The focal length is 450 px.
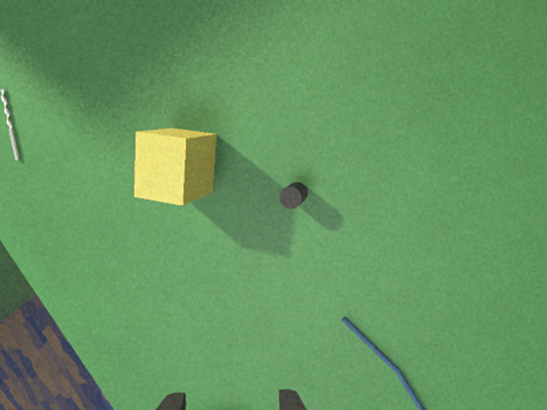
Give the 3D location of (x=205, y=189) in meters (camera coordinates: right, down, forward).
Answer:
(-0.049, -0.011, 0.331)

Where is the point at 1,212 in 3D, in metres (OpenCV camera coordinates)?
(-0.246, 0.007, 0.409)

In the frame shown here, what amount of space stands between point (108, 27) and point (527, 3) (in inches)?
11.09

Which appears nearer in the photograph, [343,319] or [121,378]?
[343,319]

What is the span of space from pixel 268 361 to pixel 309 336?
4.3 centimetres

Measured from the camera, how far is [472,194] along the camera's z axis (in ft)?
0.955

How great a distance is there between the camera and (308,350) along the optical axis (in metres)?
0.348

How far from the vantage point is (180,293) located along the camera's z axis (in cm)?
37.1

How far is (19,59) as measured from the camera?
0.369 meters

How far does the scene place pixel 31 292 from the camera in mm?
1439

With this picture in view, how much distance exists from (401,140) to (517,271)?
11.3 centimetres

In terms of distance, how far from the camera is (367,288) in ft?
1.064

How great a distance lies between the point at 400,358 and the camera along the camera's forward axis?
32.8cm

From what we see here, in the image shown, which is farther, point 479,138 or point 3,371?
point 3,371

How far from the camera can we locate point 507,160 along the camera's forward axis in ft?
0.922

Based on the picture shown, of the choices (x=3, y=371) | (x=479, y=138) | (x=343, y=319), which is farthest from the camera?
(x=3, y=371)

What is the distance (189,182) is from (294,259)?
9.6 cm
